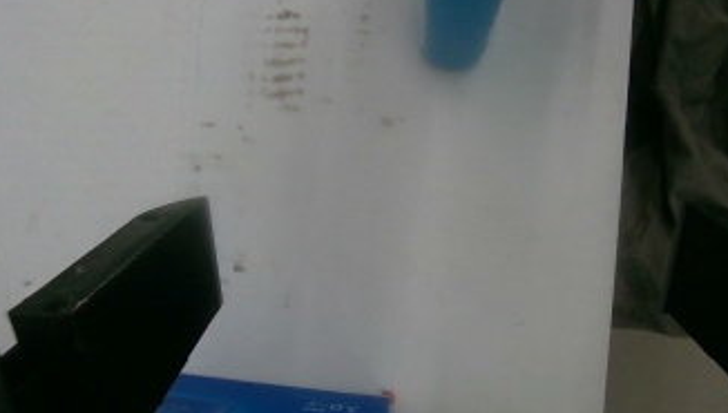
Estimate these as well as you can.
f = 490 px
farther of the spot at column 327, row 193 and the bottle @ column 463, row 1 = spot at column 327, row 193
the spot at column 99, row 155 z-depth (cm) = 35
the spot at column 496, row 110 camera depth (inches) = 13
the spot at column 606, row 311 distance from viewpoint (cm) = 32
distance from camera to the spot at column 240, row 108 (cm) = 34
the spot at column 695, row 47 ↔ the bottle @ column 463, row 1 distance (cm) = 32
